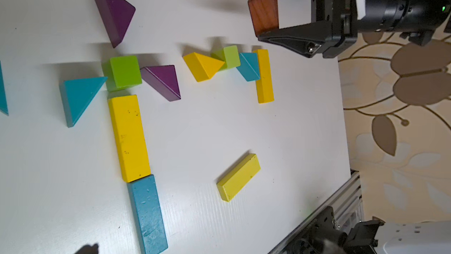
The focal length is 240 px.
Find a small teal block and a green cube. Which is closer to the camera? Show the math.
Small teal block: at (143, 187), depth ≈ 27.9 cm
Green cube: at (122, 68), depth ≈ 25.2 cm
Compare the depths: 25.2 < 27.9
Answer: green cube
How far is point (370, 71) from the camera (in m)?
0.669
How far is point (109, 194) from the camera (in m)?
0.267
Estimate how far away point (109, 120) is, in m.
0.270
